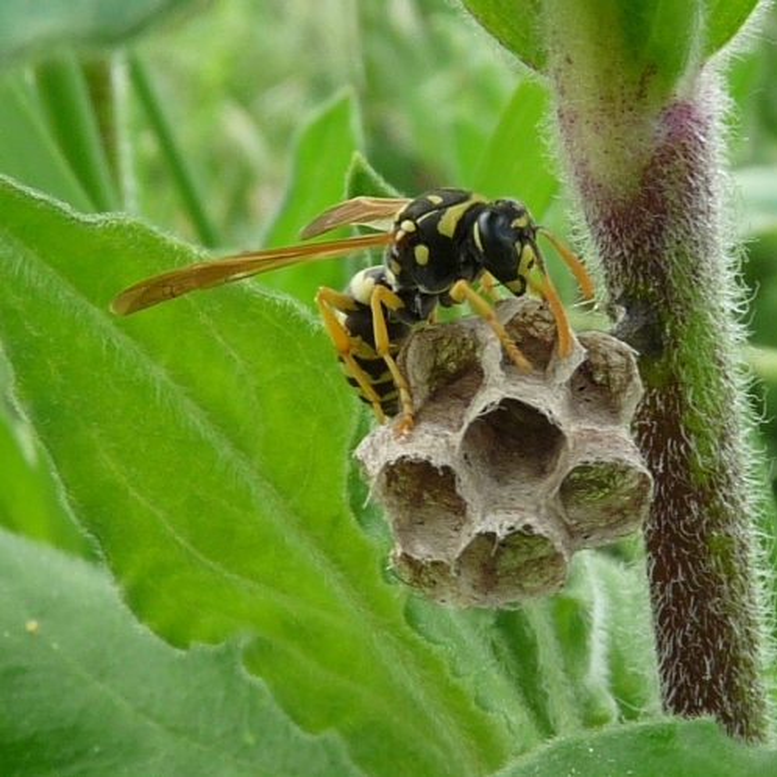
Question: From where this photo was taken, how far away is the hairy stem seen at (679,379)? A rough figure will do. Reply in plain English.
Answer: The camera sees the hairy stem seen at (679,379) at a depth of 0.08 metres.

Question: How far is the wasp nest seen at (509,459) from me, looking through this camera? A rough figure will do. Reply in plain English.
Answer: By my estimate, the wasp nest seen at (509,459) is 0.08 metres from the camera.

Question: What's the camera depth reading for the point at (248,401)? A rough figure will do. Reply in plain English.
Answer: The camera sees the point at (248,401) at a depth of 0.09 metres.

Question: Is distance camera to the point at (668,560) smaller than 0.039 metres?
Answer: No.

